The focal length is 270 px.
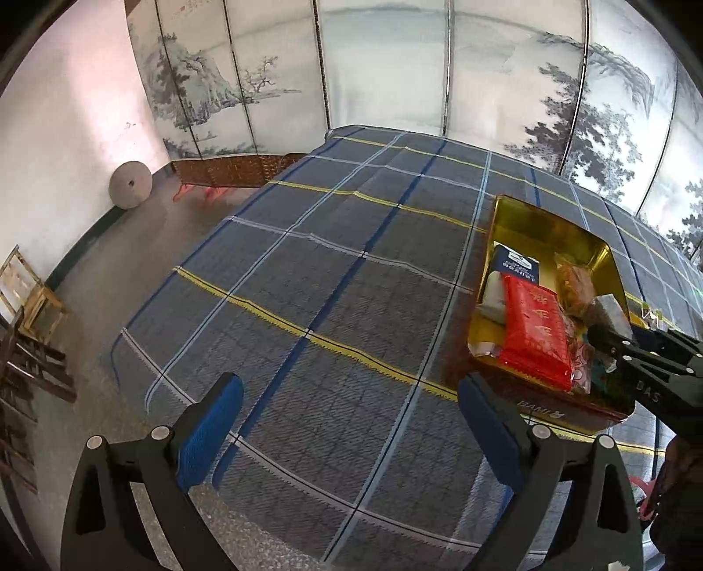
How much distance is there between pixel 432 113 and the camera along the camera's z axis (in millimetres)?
845

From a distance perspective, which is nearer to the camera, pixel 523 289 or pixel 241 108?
pixel 523 289

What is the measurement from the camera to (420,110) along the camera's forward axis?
849 millimetres

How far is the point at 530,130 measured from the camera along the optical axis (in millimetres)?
687

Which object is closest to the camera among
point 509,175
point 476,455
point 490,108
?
point 476,455

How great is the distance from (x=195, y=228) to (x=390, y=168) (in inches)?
60.14

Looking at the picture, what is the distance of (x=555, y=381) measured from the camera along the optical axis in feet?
0.445

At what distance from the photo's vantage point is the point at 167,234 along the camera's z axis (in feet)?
4.920

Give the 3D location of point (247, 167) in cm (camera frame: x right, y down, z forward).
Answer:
(-61.5, -78.4, 140.0)

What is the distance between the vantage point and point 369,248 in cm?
29.7

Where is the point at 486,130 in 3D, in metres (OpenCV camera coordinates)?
(0.520, -0.643, 0.791)

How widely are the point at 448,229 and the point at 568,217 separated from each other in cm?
25.7

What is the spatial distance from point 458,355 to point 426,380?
0.037 m

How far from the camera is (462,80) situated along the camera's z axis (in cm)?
68.1

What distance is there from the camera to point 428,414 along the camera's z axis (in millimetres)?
184

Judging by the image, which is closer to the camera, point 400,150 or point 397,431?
point 397,431

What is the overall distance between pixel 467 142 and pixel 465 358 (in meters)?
1.047

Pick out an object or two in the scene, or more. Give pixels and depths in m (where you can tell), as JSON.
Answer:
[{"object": "plaid cloth", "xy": [330, 286], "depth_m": 0.266}, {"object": "painted folding screen", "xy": [396, 66]}, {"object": "round stone disc", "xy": [131, 185], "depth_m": 1.740}]
